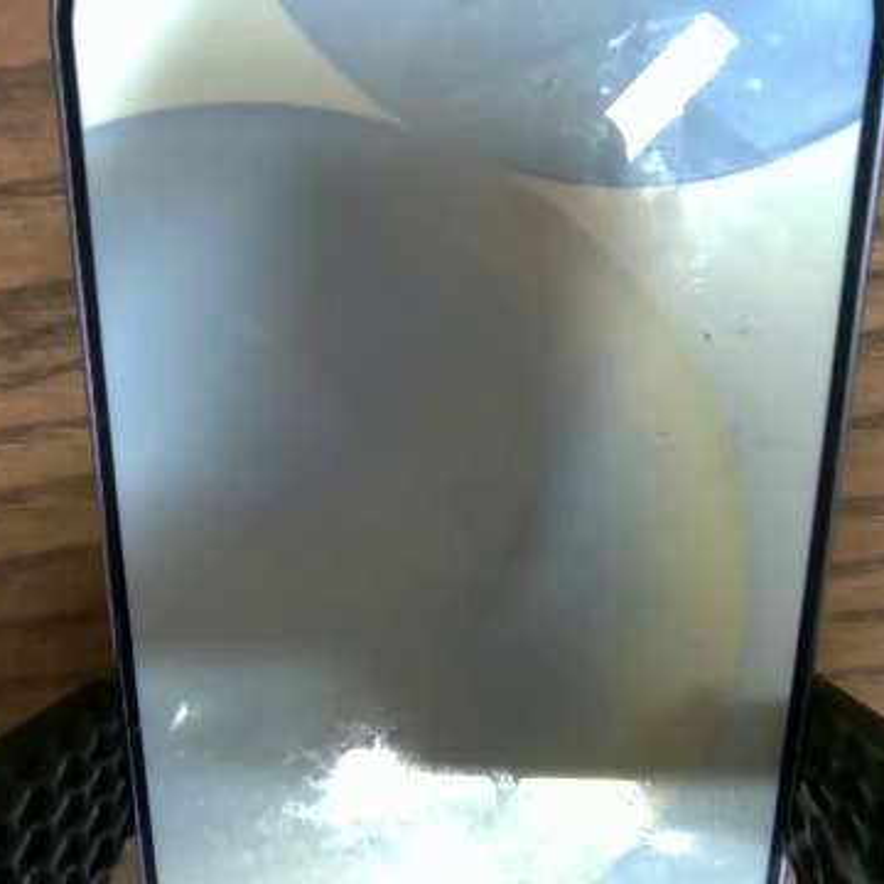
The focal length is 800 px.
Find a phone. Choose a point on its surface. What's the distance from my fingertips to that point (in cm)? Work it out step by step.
Where the fingertips would meet: pixel (433, 725), depth ≈ 9.5 cm
Phone: pixel (475, 222), depth ≈ 7.9 cm
Forward = object depth - fingertip depth = 7.9 - 9.5 = -1.6 cm
Right of the fingertips ≈ 0.4 cm
Down from the fingertips ≈ -5.6 cm
Straight-line distance = √(forward² + right² + down²) = √((-1.6)² + 0.4² + (-5.6)²) = 5.8 cm
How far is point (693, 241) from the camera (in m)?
0.080
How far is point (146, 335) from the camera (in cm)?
8.2
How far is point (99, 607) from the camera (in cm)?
9.4
